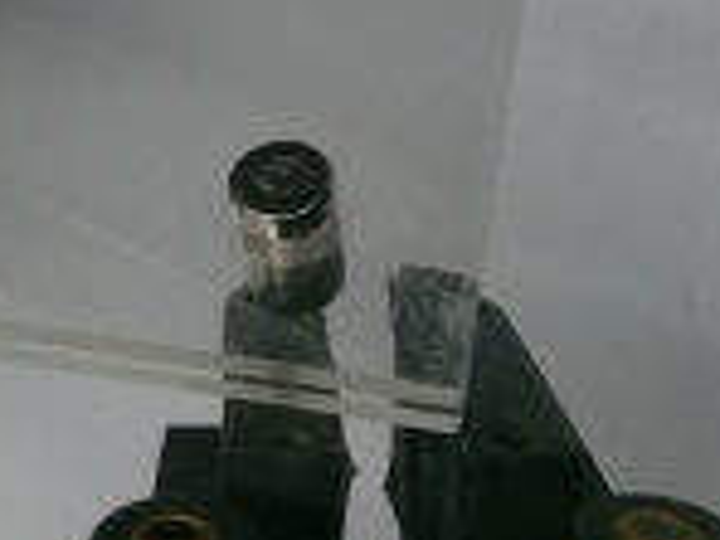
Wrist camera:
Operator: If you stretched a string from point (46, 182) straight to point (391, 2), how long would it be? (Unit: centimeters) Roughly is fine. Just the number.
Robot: 6
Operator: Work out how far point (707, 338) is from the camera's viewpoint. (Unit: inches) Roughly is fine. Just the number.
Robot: 6
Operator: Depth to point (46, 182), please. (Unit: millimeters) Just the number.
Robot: 168
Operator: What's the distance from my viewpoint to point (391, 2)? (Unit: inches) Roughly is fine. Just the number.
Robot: 7
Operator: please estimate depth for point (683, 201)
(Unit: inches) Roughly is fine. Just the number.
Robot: 6
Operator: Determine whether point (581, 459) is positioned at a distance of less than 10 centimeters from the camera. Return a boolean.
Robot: True
